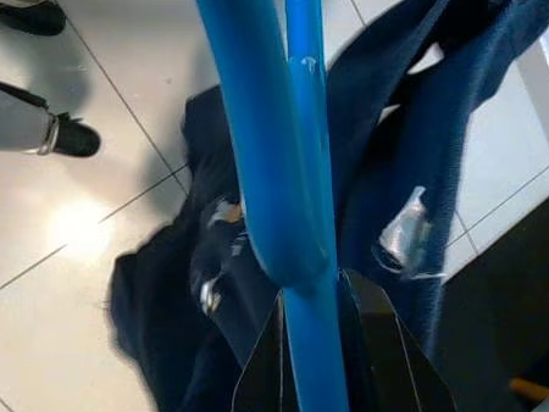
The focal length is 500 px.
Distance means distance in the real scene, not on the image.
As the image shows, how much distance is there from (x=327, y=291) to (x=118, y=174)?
0.936 metres

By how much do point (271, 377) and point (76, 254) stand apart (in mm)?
958

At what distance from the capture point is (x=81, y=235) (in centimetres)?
94.7

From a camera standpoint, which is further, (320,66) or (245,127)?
(320,66)

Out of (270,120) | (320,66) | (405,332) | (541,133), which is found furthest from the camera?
(541,133)

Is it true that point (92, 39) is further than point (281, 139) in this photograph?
Yes

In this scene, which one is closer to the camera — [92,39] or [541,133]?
[92,39]

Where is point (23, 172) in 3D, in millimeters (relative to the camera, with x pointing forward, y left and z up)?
(894, 457, 62)

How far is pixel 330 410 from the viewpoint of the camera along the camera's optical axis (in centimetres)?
6.7

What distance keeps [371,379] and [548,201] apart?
1277 mm

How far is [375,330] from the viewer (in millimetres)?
80

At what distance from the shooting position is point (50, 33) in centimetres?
83.9

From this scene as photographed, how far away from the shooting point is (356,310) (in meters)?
0.085

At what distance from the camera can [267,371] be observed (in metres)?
0.075

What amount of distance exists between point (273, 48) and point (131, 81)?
0.931m

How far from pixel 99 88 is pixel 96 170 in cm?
15.2

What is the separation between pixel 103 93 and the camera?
2.985ft

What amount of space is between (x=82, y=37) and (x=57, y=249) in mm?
395

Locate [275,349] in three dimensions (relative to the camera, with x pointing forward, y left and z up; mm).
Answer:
(78, 0, -22)

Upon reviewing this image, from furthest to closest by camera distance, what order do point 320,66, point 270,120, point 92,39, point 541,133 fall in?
point 541,133 → point 92,39 → point 320,66 → point 270,120

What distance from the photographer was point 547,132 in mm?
1151

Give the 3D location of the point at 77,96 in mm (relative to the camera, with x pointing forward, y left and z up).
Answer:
(896, 360, 200)

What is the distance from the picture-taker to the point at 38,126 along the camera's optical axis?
62.1cm
